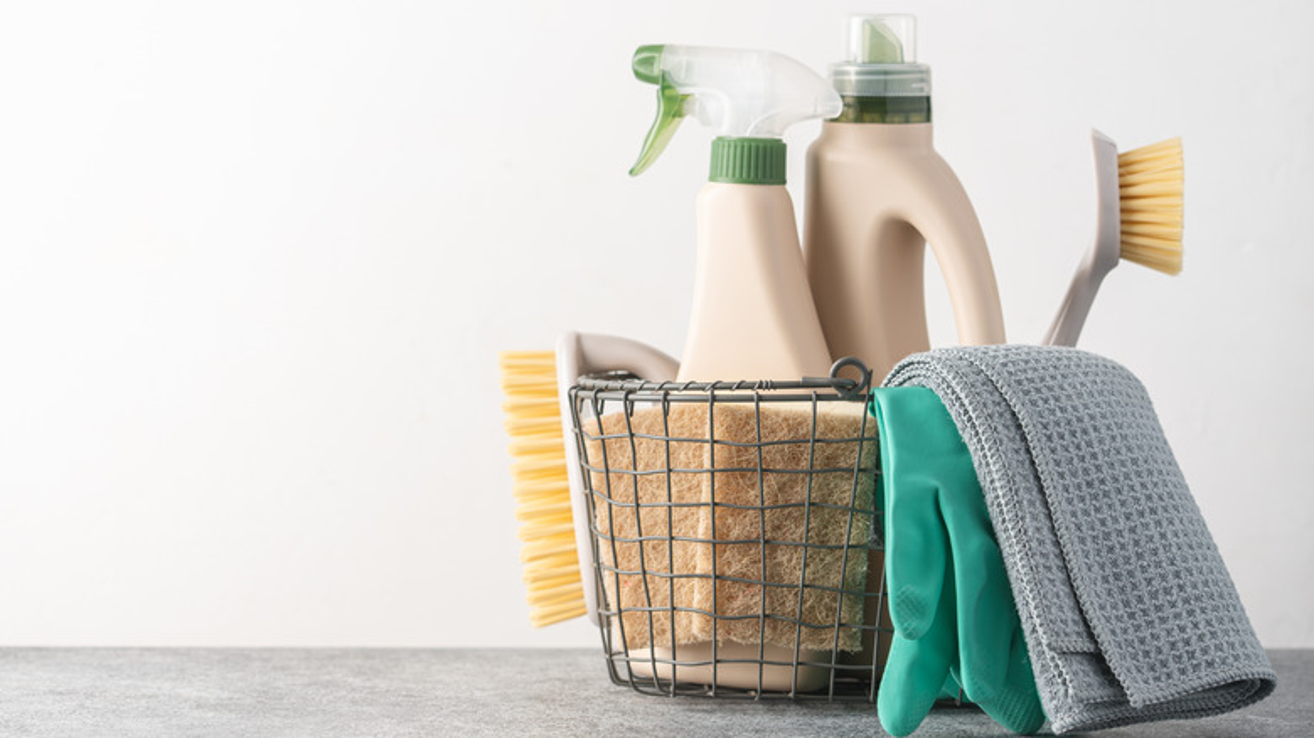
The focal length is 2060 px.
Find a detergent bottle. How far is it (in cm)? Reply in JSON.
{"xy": [888, 211], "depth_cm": 87.7}
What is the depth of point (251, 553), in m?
1.193
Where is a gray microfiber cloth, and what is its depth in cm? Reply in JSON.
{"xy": [1097, 538], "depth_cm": 75.1}
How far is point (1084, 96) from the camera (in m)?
1.166
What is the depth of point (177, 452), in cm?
118.2
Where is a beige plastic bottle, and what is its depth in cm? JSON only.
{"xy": [743, 278], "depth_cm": 86.1}
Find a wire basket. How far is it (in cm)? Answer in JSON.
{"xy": [735, 534], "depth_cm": 82.5}
